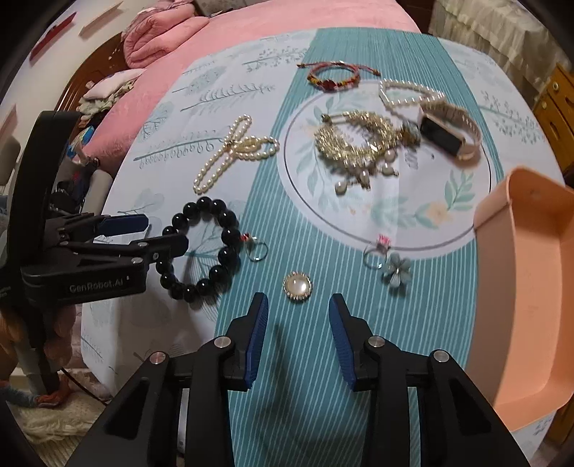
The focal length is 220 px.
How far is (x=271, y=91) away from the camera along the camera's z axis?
0.216 metres

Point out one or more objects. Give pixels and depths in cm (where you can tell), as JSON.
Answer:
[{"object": "pink blanket", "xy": [287, 18]}, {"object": "peach tray", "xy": [520, 287]}, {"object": "gold hair comb", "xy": [355, 143], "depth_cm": 16.8}, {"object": "red cord bracelet", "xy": [333, 77]}, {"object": "watch", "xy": [445, 136], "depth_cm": 13.5}, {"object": "pearl bracelet", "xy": [409, 89]}]

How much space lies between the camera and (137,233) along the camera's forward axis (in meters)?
0.206

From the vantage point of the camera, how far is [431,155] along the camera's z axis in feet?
0.491

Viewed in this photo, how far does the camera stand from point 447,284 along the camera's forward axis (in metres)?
0.124

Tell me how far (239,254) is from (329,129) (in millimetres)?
130

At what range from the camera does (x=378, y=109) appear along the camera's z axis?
174 millimetres

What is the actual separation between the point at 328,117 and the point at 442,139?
0.106 meters

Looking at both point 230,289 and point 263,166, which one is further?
point 263,166

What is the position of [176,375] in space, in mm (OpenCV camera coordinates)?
(-43, 46, 61)

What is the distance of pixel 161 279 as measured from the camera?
6.50 inches

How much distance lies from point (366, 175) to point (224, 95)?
0.233 m

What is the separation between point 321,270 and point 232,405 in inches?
5.02

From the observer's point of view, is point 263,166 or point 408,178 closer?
point 408,178

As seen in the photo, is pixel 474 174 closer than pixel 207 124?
Yes

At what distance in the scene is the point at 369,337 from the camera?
0.271ft

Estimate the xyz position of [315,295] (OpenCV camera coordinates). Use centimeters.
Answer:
(1.3, 3.2, 14.4)

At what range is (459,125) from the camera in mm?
149
